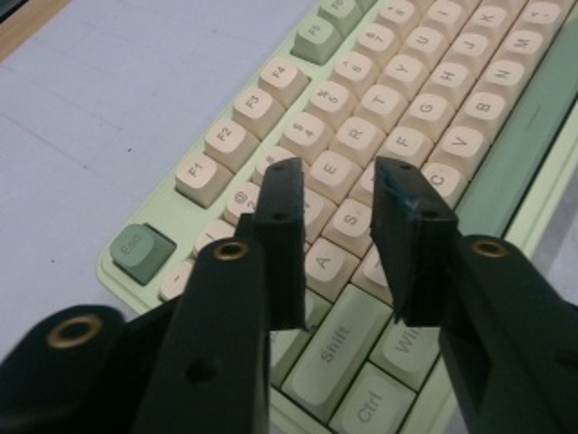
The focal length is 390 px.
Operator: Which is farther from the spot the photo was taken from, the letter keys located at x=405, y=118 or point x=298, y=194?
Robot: The letter keys located at x=405, y=118
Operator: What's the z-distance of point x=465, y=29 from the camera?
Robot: Approximately 0.168m
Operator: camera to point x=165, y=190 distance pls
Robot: Approximately 0.171m
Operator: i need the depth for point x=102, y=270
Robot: Approximately 0.162m
